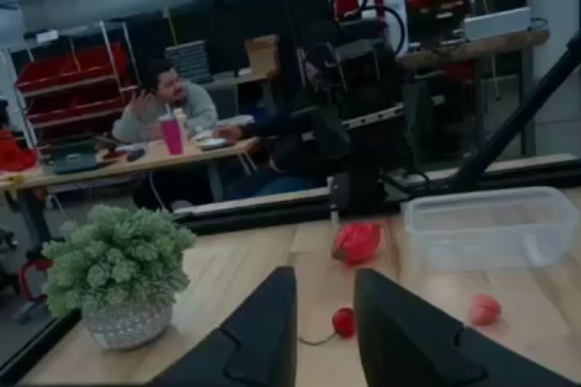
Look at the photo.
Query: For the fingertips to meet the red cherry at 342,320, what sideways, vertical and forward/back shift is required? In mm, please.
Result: Right 44 millimeters, then down 190 millimeters, then forward 282 millimeters.
